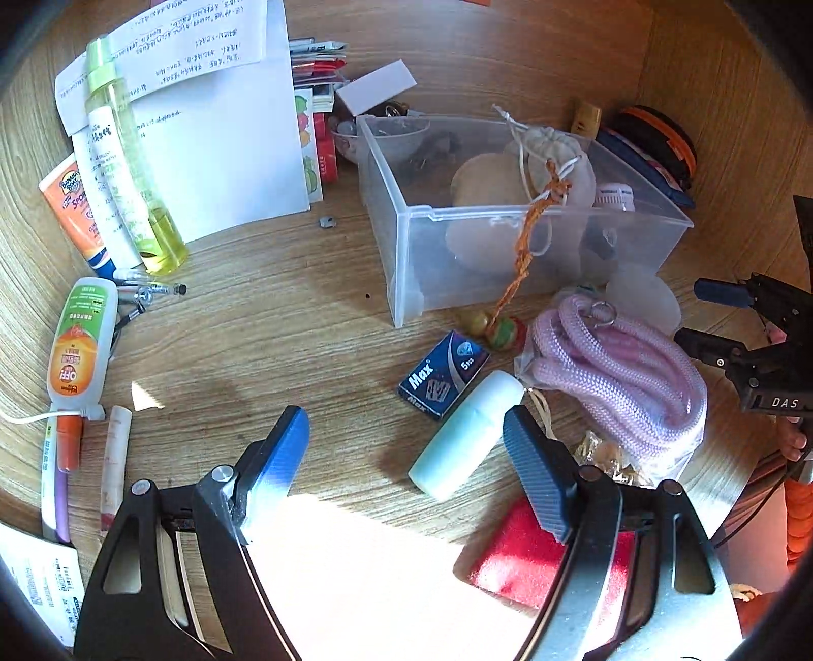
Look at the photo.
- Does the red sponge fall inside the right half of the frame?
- yes
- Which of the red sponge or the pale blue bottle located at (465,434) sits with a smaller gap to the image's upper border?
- the pale blue bottle
